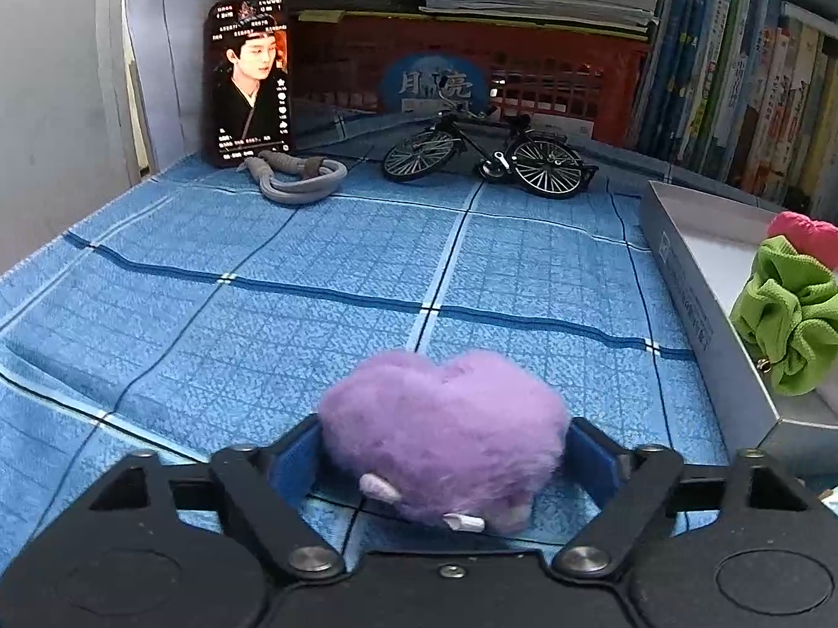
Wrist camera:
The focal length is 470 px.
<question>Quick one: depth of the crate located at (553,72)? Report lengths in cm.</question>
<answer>approximately 38.3 centimetres</answer>
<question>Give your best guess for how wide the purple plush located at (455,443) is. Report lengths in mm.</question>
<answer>approximately 67 millimetres</answer>
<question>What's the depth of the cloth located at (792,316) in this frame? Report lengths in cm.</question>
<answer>approximately 16.7 centimetres</answer>
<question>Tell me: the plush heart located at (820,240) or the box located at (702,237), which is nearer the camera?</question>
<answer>the plush heart</answer>
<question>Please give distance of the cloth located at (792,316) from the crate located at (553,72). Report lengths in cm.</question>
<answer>approximately 31.6 centimetres</answer>
